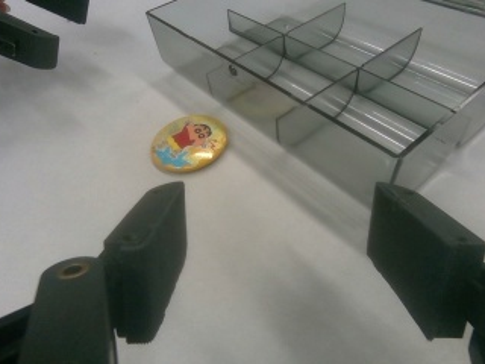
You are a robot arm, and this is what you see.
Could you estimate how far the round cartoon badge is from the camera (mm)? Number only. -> 181
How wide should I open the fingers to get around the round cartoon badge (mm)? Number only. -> 43
